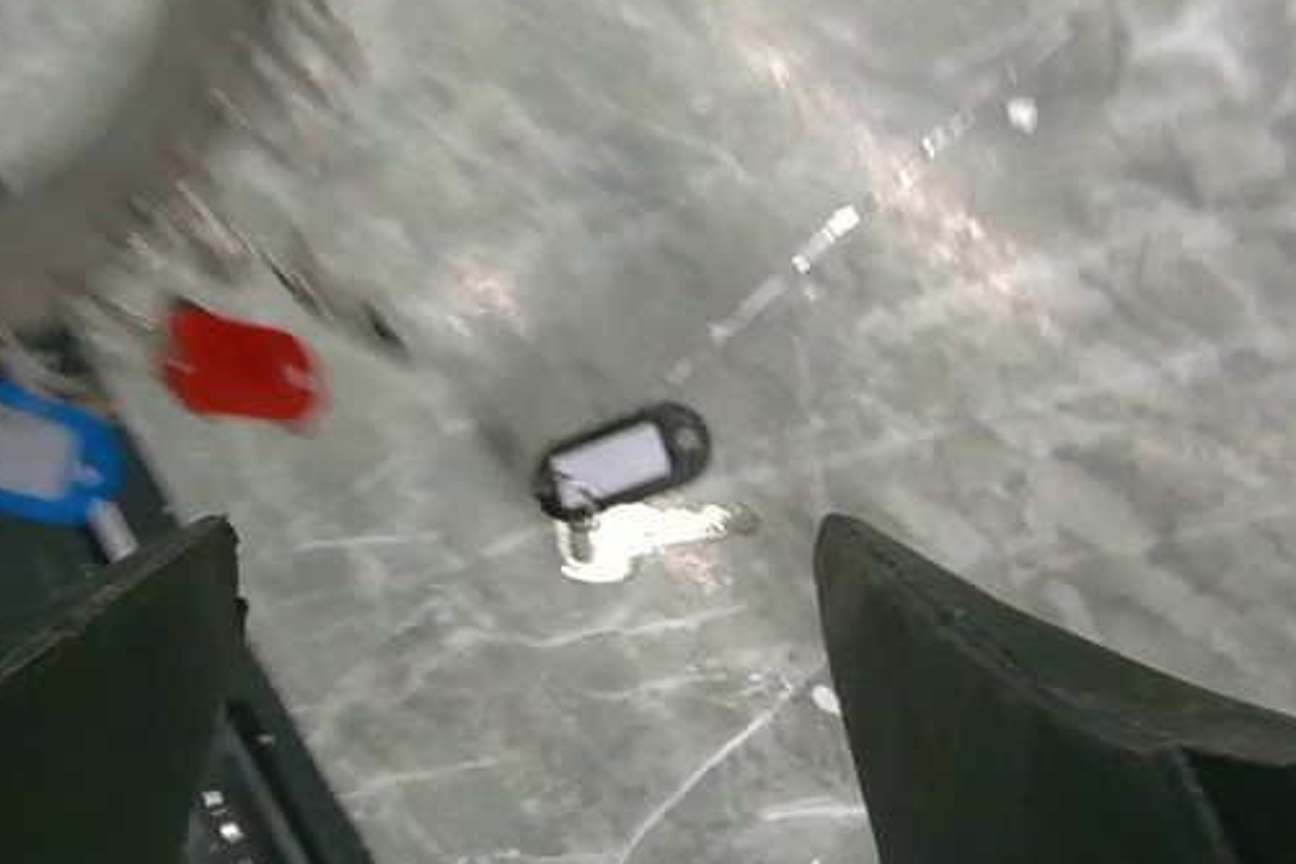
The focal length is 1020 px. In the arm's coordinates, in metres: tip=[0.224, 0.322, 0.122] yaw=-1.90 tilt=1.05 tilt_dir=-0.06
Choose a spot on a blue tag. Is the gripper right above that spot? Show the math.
Blue tag: pixel (37, 459)
Going straight down, the gripper lands at: (740, 536)
Gap right in the picture ≈ -0.248 m
Gap up in the picture ≈ 0.026 m
Picture right, in the arm's axes = (cos(yaw), sin(yaw)) = (cos(-1.90), sin(-1.90)) = (-0.323, -0.946)
Picture up, in the arm's axes = (-sin(yaw), cos(yaw)) = (0.946, -0.323)
Move = gap right × picture right + gap up × picture up = -0.248 × (-0.323, -0.946) + 0.026 × (0.946, -0.323) = (0.105, 0.226) m
Goal = tip + move = (0.224, 0.322) + (0.105, 0.226) = (0.329, 0.548) m
Length of the move = √(0.105² + 0.226²) = 0.249 m
Lined up (within 0.02 m)? 0.249 ≥ 0.02, so no
